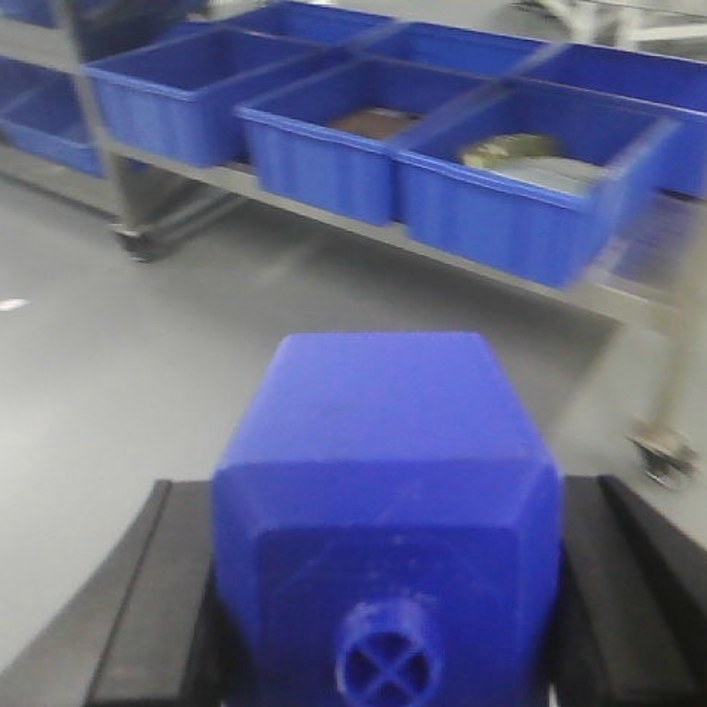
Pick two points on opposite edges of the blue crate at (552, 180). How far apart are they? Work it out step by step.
Real span ≈ 44.1 cm
Edge pixels: (425, 137), (641, 211)
Span in the image = √((641 − 425)² + (211 − 137)²) = 228 px
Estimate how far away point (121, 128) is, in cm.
171.0
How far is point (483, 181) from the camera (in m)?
1.196
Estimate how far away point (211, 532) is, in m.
0.105
